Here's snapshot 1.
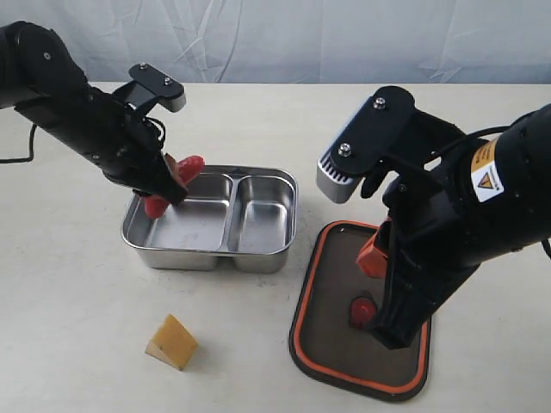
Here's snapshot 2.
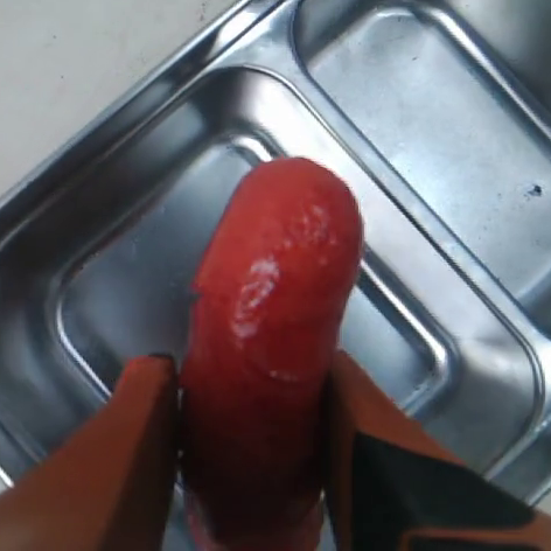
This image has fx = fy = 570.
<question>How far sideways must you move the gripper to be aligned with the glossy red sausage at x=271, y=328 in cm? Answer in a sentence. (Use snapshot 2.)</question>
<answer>The left/right gap between the gripper fingers and the glossy red sausage at x=271, y=328 measures 0.3 centimetres right.</answer>
